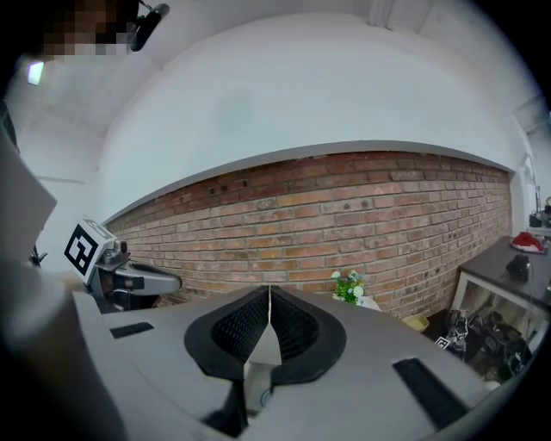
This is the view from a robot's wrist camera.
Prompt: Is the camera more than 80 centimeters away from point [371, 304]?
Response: no

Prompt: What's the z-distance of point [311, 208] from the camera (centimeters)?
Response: 55.8 centimeters

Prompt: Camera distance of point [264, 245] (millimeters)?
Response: 609 millimeters

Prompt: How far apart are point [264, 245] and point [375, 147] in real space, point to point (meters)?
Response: 0.658 meters

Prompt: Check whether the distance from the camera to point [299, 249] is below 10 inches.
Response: no

